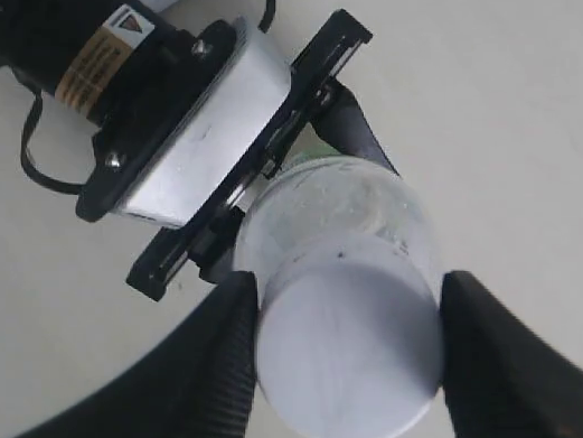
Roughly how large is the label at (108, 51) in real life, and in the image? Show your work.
True span ≈ 4.8 cm
Endpoints: (67, 104), (138, 13)
Span in pixels = sqrt((138 - 67)^2 + (104 - 13)^2) = 115 px
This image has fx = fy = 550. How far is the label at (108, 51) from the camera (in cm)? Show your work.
Depth = focal length * true span / span in pixels = 550 * 4.8 / 115 = 23.0 cm
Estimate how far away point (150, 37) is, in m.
0.229
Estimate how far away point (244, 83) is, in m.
0.175
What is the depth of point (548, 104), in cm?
35.6
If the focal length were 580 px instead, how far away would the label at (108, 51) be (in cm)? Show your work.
Depth = focal length * true span / span in pixels = 580 * 4.8 / 115 = 24.2 cm
